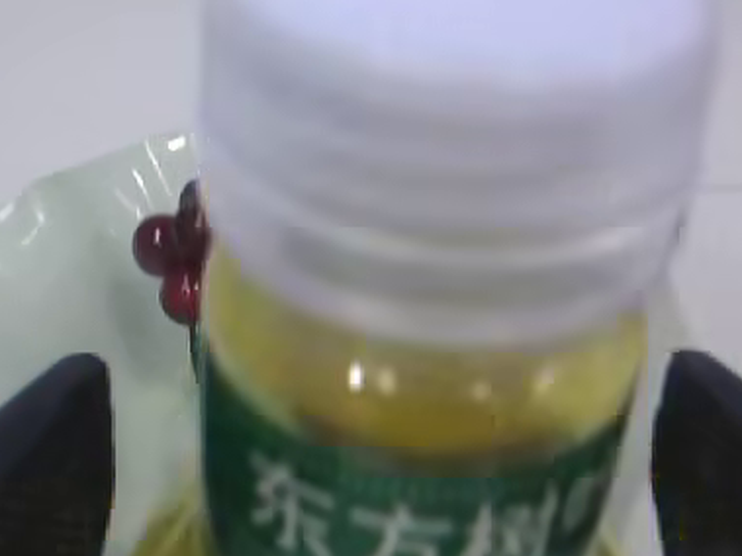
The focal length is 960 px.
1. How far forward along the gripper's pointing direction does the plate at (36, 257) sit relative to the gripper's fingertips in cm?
roughly 17.0 centimeters
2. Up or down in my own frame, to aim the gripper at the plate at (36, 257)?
down
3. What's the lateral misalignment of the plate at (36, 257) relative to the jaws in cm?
left by 10.6 centimeters
